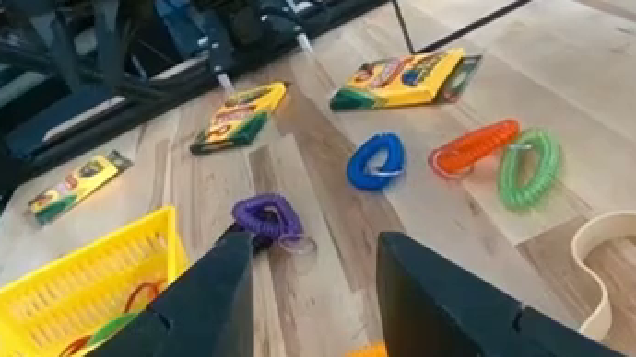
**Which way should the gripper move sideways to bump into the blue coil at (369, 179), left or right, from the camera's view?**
right

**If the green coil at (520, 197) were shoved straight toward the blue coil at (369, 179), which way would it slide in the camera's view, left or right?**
left

